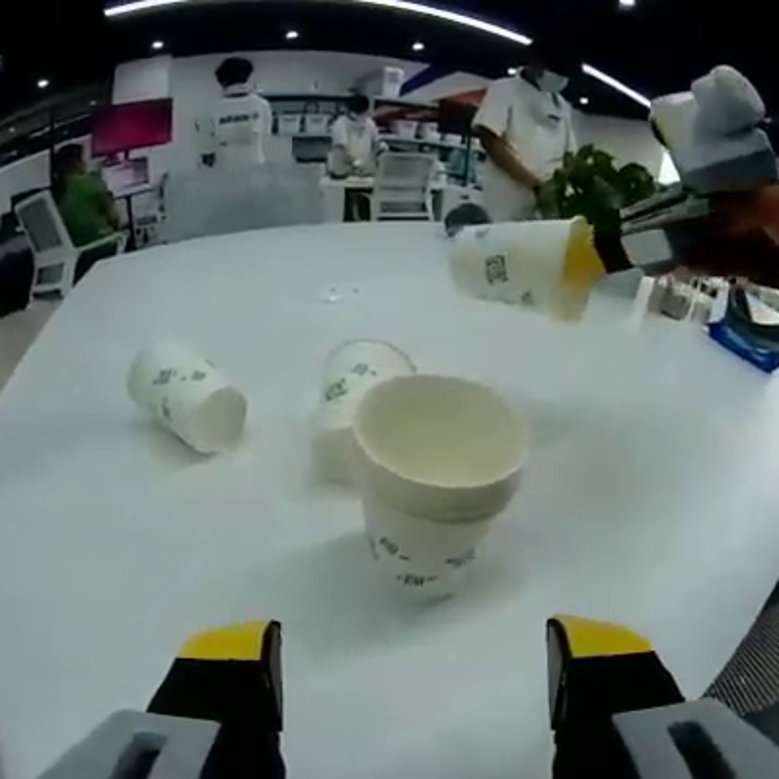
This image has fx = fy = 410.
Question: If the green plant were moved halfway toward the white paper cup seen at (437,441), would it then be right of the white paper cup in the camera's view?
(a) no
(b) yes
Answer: b

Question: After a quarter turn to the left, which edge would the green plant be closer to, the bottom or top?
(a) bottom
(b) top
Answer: b

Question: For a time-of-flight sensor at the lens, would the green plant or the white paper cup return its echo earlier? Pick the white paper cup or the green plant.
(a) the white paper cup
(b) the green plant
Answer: a

